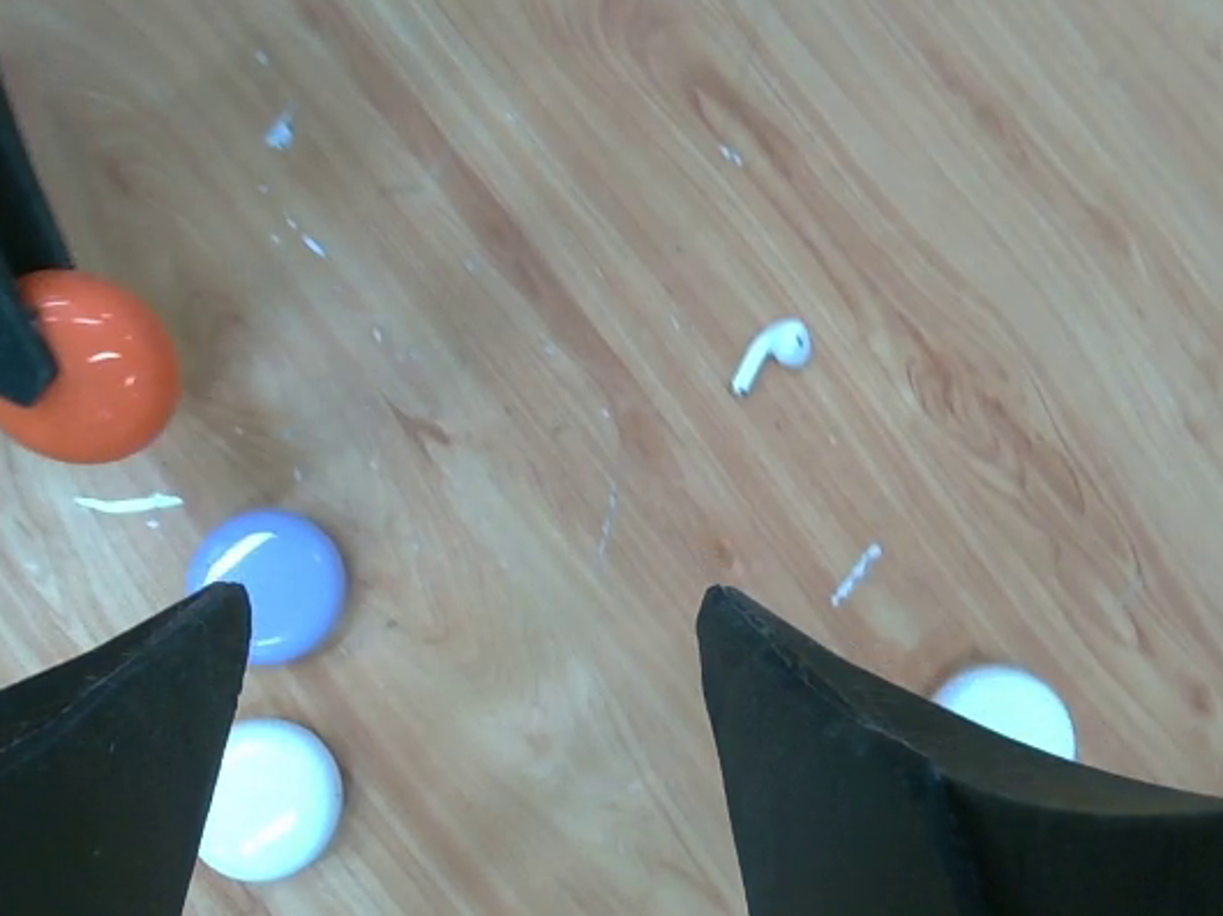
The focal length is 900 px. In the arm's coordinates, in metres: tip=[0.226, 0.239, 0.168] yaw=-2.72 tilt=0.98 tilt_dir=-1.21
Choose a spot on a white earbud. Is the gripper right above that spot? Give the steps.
White earbud: at (785, 342)
Going straight down, the gripper lands at: (449, 600)
Offset right in the image ≈ 0.115 m
Offset up in the image ≈ 0.089 m
Image right, in the arm's axes = (cos(yaw), sin(yaw)) = (cos(-2.72), sin(-2.72)) = (-0.912, -0.409)
Image up, in the arm's axes = (-sin(yaw), cos(yaw)) = (0.409, -0.912)
Move = offset right × image right + offset up × image up = 0.115 × (-0.912, -0.409) + 0.089 × (0.409, -0.912) = (-0.068, -0.128) m
New position = tip + move = (0.226, 0.239) + (-0.068, -0.128) = (0.158, 0.111) m
Length of the move = √((-0.068)² + (-0.128)²) = 0.145 m
Lined up (within 0.02 m)? 0.145 ≥ 0.02, so no
